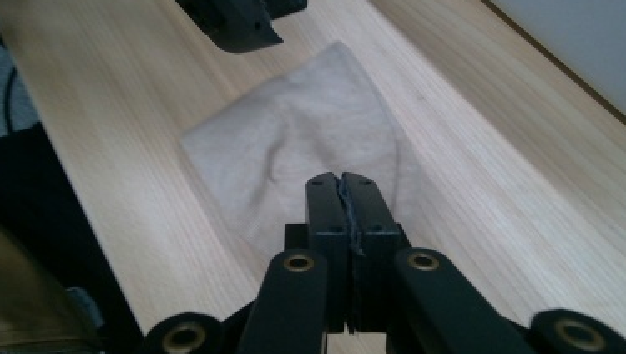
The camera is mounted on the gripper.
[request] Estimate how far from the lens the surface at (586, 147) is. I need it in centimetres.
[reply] I'd estimate 16.0 cm.
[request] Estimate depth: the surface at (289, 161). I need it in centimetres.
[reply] It's 16.6 cm away.
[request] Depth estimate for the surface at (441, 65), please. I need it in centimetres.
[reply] The camera is 17.7 cm from the surface at (441, 65).
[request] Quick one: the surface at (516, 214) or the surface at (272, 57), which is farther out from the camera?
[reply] The more distant is the surface at (272, 57).
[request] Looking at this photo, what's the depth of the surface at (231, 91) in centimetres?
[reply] Its depth is about 17.9 cm.
